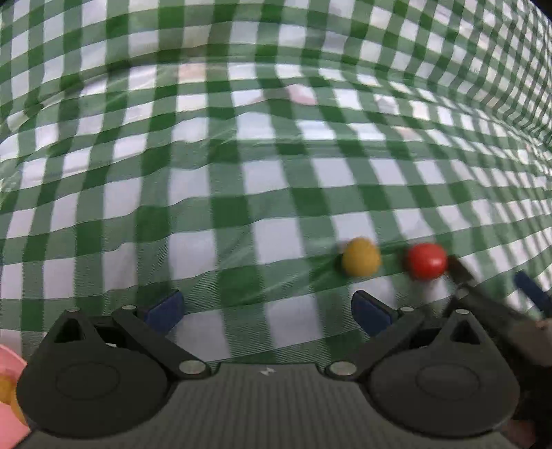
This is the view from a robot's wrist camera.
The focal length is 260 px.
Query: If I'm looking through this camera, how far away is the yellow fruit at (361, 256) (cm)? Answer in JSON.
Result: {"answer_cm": 16.5}
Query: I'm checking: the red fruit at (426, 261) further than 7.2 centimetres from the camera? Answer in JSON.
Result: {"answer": true}
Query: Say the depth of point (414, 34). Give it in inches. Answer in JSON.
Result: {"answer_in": 10.2}
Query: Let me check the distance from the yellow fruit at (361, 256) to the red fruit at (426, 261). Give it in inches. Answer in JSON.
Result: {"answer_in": 2.4}
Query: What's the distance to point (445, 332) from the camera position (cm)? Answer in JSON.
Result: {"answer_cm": 6.9}
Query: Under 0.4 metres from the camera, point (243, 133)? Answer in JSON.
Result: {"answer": true}
